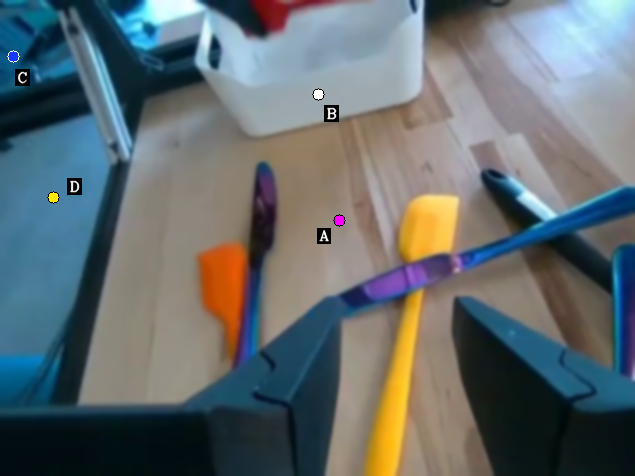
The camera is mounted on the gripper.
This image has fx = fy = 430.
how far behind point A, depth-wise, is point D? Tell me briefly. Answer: My estimate is 1579 millimeters.
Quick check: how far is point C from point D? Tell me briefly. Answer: 1300 millimeters
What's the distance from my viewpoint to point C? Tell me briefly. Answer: That's 2632 millimeters.
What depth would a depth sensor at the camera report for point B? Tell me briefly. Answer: I'd estimate 382 millimeters.
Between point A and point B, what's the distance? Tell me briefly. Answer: That's roughly 125 millimeters.
